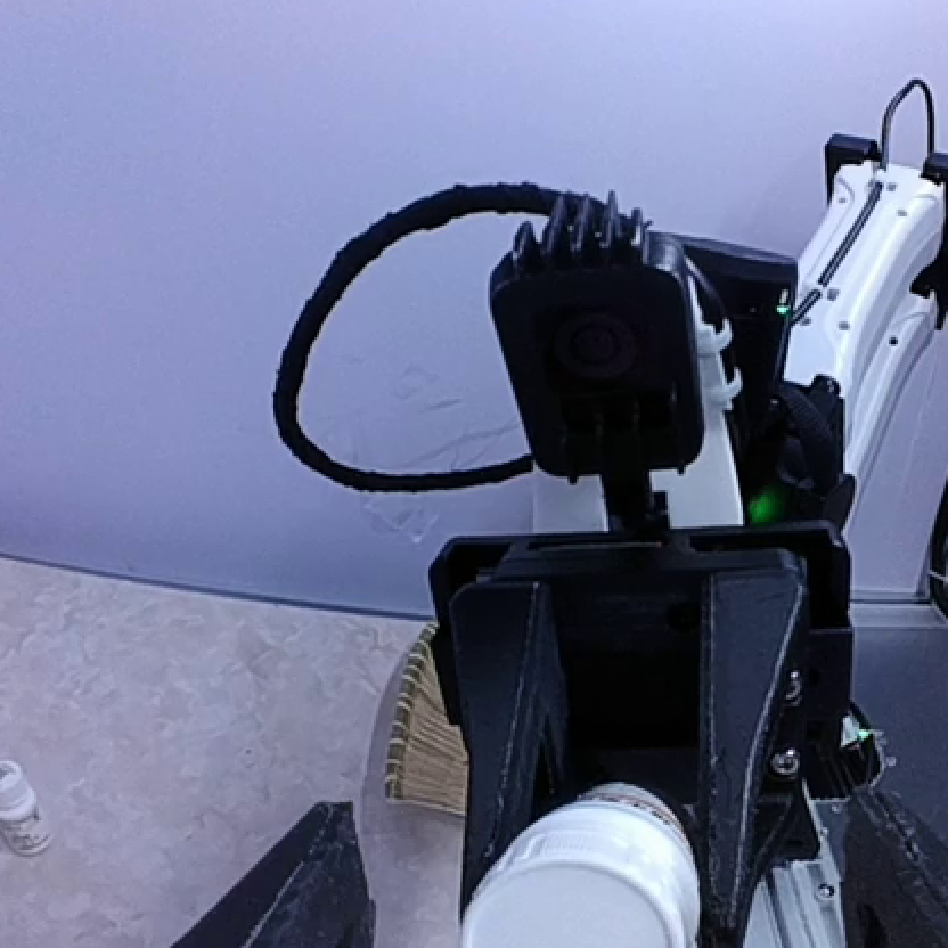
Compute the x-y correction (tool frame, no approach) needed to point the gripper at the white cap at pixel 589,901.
0.2 cm left and 0.4 cm down in the gripper frame.
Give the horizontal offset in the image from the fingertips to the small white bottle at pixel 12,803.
Around 30.8 cm left.
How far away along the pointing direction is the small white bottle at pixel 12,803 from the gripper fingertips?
The small white bottle at pixel 12,803: 14.0 cm.
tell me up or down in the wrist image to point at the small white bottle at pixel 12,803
That's a move down.
